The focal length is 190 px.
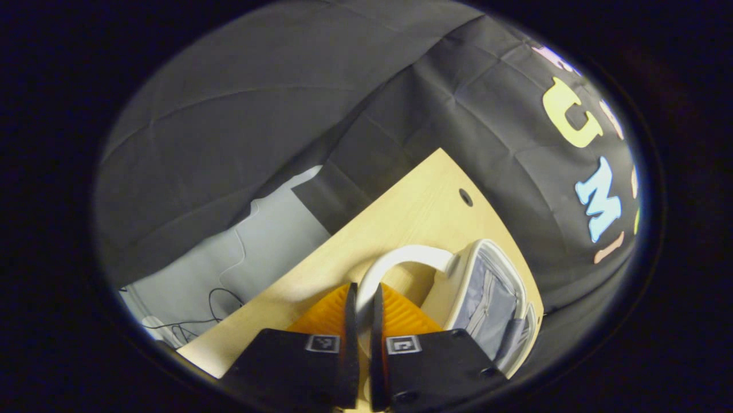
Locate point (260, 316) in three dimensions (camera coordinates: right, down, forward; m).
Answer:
(-0.092, 0.106, 0.111)

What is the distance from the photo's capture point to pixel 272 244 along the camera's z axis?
75.2 cm

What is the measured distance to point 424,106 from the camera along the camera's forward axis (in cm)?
68.0

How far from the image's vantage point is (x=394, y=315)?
89mm

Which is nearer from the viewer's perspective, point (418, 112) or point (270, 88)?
point (270, 88)

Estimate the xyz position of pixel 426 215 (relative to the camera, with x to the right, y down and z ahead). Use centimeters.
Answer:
(10.3, 1.4, 29.9)

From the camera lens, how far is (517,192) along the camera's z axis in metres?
0.590

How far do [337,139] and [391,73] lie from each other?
493 millimetres

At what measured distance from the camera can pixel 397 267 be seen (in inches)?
7.80

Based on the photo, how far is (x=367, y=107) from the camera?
0.808 meters

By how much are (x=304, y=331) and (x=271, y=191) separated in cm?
87.9

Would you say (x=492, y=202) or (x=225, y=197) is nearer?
(x=225, y=197)

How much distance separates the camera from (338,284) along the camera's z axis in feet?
0.536

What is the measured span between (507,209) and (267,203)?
1.168 m

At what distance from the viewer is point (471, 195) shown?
46.4cm

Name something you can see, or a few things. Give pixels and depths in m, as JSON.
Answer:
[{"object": "grey-lined shell", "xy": [487, 287], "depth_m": 0.202}]

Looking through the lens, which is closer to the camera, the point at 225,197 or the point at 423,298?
the point at 423,298

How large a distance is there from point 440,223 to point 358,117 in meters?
0.840
